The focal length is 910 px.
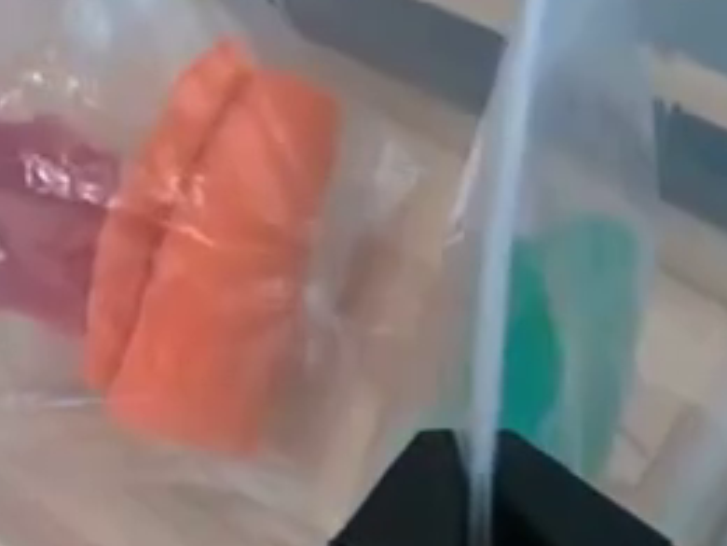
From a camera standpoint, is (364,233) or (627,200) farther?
(364,233)

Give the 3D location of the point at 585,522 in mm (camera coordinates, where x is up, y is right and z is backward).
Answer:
(-21, 19, -76)

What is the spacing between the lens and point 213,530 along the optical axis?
27.4cm

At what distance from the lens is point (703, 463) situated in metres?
0.243

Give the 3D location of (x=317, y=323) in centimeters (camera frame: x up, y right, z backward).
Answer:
(-1.6, -1.4, -28.2)

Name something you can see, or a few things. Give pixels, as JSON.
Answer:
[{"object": "bandage", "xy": [574, 343]}]

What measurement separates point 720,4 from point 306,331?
0.156 metres

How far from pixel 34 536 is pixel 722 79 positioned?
10.00 inches

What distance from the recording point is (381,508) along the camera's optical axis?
0.080 m

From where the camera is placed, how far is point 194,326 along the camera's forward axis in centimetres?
25.6

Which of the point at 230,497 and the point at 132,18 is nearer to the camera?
the point at 230,497

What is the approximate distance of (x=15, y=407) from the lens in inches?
11.95

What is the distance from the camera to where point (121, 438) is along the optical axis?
291 mm

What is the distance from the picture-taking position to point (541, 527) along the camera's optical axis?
76 millimetres

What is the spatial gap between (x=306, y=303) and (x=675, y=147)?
0.119 metres

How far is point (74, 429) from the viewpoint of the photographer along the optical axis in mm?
296

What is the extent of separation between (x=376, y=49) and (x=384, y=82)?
12mm

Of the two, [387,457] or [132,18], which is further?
[132,18]
